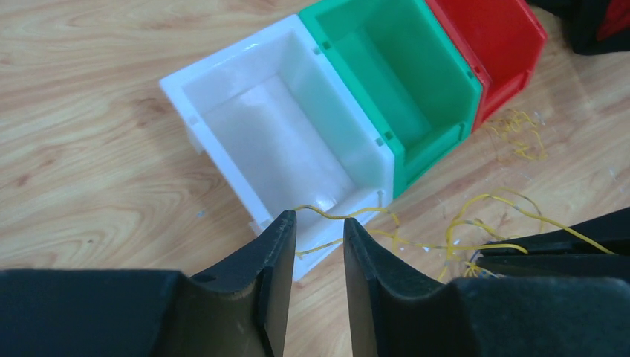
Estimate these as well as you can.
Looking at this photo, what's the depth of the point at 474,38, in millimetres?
396 millimetres
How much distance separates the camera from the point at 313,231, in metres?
0.292 metres
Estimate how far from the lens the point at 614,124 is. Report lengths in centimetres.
47.4 centimetres
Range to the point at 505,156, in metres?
0.401 metres
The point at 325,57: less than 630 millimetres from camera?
yes
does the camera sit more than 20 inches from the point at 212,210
no
